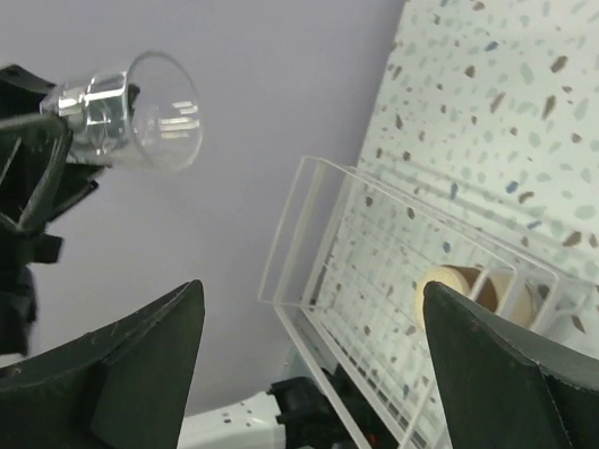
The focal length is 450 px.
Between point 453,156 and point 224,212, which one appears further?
point 224,212

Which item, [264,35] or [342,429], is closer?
[342,429]

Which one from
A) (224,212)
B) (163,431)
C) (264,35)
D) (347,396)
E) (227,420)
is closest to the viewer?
(163,431)

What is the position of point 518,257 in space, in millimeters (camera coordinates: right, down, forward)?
(234, 35, 464)

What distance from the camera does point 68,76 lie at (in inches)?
24.90

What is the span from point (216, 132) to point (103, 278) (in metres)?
0.301

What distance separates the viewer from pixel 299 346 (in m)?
0.651

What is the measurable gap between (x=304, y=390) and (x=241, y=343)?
0.980 ft

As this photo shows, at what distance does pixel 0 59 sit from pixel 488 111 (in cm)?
63.1

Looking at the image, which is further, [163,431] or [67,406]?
[163,431]

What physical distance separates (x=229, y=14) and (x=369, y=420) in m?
0.631

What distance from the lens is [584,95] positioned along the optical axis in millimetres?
426

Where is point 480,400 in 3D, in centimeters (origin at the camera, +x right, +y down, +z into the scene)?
(4.0, 3.9, 9.5)

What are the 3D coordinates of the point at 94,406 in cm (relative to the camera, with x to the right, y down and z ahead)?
(-3.5, 3.1, 7.7)

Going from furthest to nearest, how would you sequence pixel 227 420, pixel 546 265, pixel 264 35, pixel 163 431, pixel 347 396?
pixel 264 35, pixel 347 396, pixel 227 420, pixel 546 265, pixel 163 431

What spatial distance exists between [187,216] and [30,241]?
401 mm

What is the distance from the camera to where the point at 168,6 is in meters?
0.652

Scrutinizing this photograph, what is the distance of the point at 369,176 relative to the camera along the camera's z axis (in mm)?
746

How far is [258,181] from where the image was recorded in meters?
0.781

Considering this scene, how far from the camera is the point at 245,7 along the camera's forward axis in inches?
27.16

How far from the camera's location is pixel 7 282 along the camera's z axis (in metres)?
0.363

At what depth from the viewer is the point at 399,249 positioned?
2.120 feet

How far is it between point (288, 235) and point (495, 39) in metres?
0.462
